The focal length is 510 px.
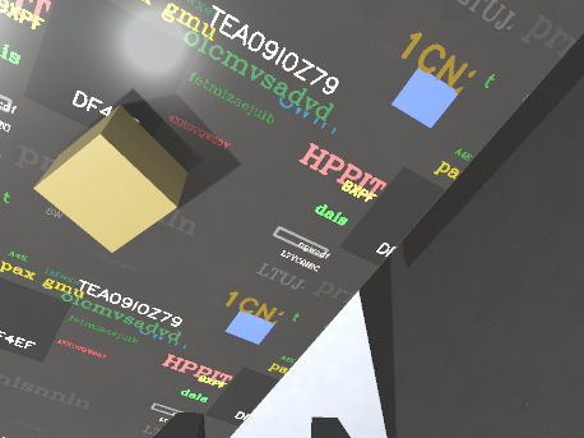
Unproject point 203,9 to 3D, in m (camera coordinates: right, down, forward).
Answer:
(-0.043, -0.101, 0.245)

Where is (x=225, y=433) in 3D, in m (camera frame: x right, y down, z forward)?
(-0.057, 0.181, 0.438)

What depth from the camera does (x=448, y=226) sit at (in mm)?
879

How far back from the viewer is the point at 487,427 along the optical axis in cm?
63.2

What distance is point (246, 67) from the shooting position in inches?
10.29

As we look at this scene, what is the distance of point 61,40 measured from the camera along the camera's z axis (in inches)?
9.92

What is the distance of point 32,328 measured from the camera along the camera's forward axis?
0.36m

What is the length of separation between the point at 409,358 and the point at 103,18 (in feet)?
2.35

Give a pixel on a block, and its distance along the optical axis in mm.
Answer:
[114, 180], 255 mm

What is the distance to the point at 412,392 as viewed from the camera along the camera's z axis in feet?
2.56

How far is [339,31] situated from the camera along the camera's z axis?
25.2cm

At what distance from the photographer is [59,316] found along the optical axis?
35.7cm

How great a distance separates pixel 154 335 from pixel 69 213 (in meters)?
0.14
